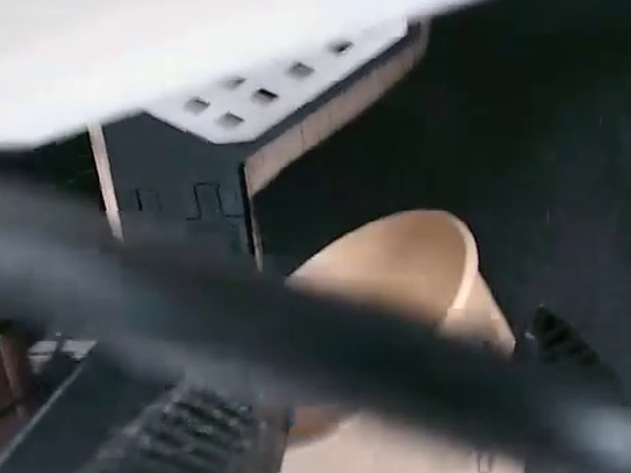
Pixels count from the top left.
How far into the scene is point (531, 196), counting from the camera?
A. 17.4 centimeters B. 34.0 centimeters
A.
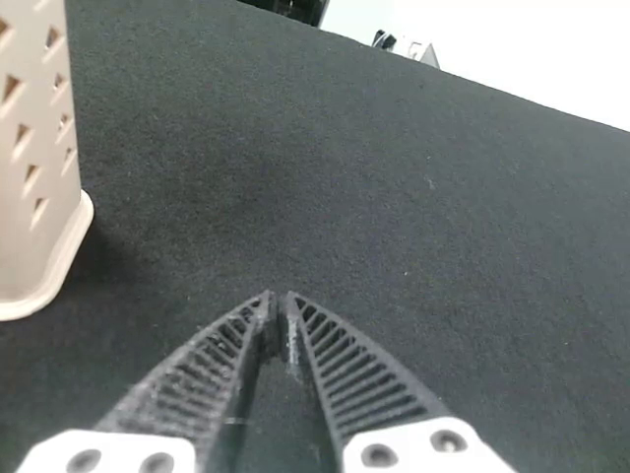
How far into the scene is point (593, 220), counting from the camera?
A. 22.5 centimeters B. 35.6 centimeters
B.
